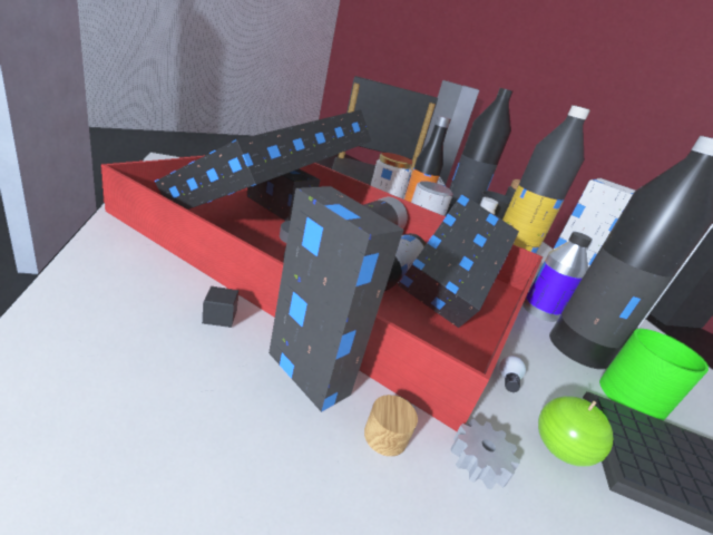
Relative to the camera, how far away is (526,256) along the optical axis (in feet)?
2.249

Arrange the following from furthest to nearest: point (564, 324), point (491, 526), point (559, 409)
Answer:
point (564, 324)
point (559, 409)
point (491, 526)

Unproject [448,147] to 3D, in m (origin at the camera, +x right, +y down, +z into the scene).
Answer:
(0.647, -0.844, 2.737)

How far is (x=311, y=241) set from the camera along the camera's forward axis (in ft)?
1.091

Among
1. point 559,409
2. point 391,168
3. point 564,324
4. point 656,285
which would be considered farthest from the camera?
point 391,168

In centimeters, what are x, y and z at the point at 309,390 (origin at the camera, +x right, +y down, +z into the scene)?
(-4.6, 12.0, 37.9)

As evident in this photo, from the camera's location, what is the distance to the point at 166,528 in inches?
10.23

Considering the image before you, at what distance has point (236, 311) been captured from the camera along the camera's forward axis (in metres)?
0.469

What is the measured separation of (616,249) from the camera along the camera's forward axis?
0.494 meters

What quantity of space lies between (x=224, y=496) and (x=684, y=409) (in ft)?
1.892

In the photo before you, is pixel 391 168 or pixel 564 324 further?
pixel 391 168

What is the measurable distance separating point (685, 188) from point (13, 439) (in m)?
0.681

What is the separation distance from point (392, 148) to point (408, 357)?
1767 mm

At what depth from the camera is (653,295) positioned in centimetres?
48.9

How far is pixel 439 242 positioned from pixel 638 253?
0.785 feet

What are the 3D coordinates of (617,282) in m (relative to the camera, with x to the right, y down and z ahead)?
(0.333, 0.019, 0.495)

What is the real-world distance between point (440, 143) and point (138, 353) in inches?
26.80

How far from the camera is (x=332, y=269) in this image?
1.048 ft

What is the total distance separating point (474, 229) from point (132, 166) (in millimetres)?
537

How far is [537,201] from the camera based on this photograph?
2.385ft

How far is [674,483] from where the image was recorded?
377 millimetres

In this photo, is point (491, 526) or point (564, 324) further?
point (564, 324)

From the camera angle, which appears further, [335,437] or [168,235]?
[168,235]
